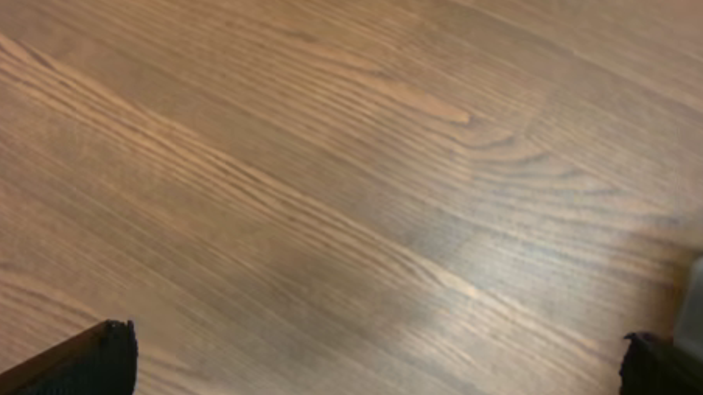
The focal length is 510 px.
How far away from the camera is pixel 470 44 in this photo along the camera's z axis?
0.42 metres

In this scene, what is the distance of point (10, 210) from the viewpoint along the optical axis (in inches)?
17.02

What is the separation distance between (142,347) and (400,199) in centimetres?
23.6

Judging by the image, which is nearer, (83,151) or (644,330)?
(644,330)

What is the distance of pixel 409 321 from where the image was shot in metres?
0.40

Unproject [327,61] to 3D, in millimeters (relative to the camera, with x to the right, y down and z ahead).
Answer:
(-20, -116, 427)

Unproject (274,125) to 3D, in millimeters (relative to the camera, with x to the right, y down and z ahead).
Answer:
(-64, -61, 424)

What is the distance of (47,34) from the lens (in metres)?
0.45

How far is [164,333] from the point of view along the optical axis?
413mm

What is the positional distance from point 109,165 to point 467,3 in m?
0.33

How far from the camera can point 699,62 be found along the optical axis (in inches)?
15.93

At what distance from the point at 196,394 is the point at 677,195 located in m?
0.41

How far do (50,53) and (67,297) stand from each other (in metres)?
0.21

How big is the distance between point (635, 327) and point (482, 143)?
0.613ft

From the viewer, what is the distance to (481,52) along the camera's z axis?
0.42 m

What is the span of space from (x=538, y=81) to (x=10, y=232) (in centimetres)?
45.7

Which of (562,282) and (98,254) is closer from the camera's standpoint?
(562,282)

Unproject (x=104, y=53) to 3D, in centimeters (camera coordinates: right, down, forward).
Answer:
(-21.3, -12.5, 44.1)

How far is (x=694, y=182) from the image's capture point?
395 millimetres

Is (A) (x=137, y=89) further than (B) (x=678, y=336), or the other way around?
(A) (x=137, y=89)

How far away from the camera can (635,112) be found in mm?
404
